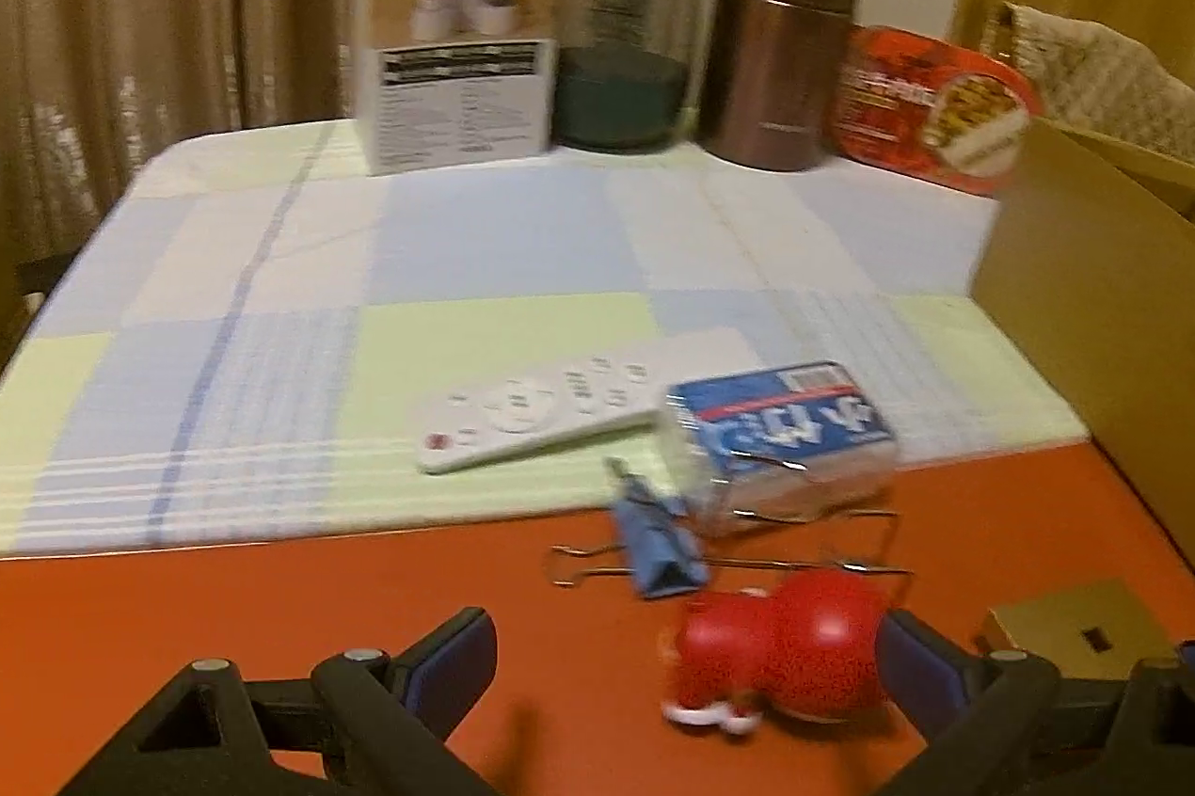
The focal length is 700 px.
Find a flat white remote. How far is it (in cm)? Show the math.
Location: (576, 411)
Edges: (418, 438), (756, 353)
Size in pixels = sqrt((756 - 418)^2 + (438 - 353)^2) = 349 px
True size: about 14.3 cm
Distance = focal length * true size / size in pixels = 700 * 14.3 / 349 = 28.7 cm
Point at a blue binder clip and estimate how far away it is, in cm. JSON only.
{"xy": [656, 543], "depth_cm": 22.7}
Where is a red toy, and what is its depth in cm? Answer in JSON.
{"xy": [783, 660], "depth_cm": 18.2}
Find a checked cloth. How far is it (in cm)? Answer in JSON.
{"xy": [331, 275], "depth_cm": 33.3}
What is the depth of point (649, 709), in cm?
19.9
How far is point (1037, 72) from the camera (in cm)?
59.1
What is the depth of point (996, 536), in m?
0.274
